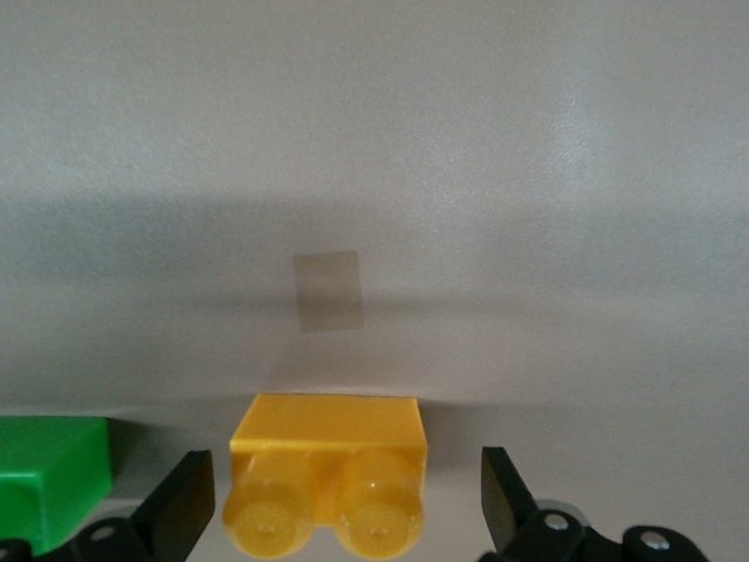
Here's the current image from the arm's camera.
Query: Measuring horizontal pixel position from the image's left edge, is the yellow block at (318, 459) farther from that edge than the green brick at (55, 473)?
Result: yes
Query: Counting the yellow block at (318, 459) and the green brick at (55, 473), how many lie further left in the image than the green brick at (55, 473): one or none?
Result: none
